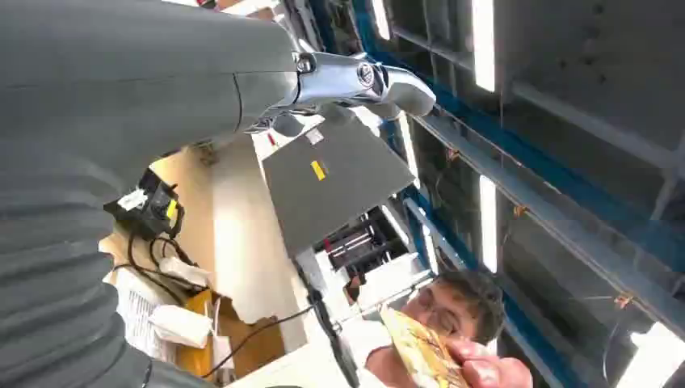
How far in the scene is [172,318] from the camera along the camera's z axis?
574 millimetres

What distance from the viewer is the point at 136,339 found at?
501mm

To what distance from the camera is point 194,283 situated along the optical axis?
2.185ft

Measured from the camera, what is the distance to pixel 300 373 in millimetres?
476

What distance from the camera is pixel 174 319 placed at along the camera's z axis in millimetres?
573
